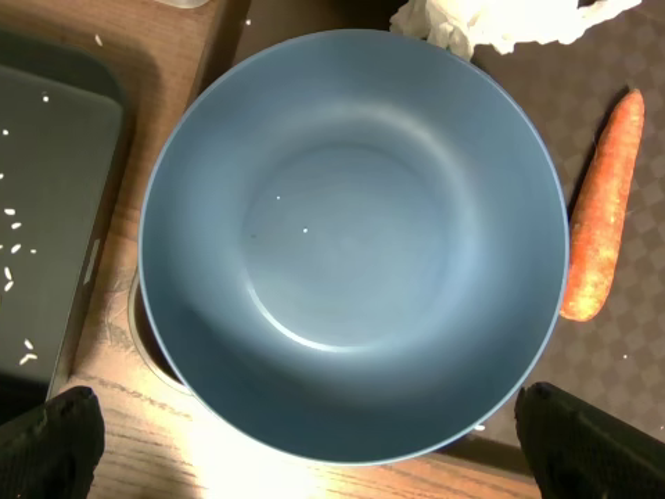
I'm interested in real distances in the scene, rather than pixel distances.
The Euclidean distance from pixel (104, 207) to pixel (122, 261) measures 3.1 cm.
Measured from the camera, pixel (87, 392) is 8.8 cm away.
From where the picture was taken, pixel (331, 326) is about 25.4 cm away.
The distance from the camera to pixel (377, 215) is 25.5 cm.
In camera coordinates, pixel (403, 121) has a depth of 24.5 cm.
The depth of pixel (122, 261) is 23.8 cm.
